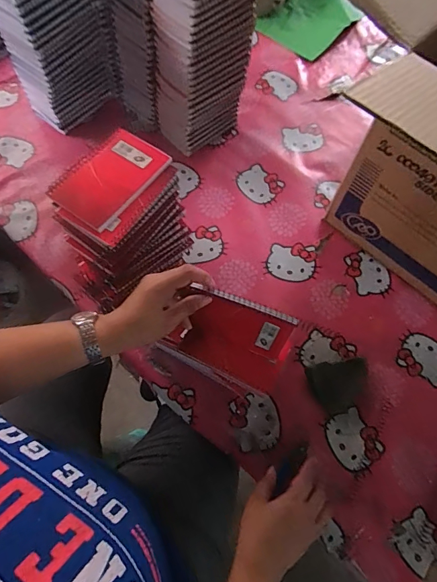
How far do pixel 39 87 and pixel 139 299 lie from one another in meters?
0.48

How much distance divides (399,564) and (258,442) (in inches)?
8.95

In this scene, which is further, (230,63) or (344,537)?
(230,63)

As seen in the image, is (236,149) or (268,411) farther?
(236,149)

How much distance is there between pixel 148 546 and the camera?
10.81 inches

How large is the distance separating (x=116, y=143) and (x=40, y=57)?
270mm

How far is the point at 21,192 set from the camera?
680 mm

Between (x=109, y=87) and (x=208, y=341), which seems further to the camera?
(x=109, y=87)

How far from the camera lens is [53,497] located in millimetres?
255

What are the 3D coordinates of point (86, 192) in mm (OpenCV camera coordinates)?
(-155, -112, 450)

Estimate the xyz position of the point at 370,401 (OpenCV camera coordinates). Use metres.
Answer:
(0.219, 0.163, 0.564)

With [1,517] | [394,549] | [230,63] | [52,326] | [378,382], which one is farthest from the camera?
[230,63]

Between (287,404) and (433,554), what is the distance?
256 millimetres

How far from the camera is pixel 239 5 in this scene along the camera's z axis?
0.57m

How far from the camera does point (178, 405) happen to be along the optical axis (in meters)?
0.55

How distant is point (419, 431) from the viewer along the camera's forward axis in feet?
1.83

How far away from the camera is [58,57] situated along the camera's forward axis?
64.8cm

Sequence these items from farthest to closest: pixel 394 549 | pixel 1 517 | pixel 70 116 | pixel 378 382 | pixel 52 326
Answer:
pixel 70 116, pixel 378 382, pixel 394 549, pixel 52 326, pixel 1 517

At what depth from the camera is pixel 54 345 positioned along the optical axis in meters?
0.41

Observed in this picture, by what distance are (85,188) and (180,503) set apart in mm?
429

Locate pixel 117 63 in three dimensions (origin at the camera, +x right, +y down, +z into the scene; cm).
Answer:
(-19.1, -41.8, 73.9)

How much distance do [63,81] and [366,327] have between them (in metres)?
0.66

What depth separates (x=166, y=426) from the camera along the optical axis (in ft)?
1.95
